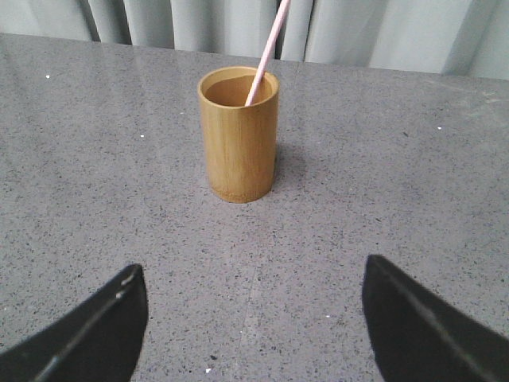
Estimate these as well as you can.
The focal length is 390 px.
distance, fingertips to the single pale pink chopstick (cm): 32.9
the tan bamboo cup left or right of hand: left
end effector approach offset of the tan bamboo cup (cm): 27.0
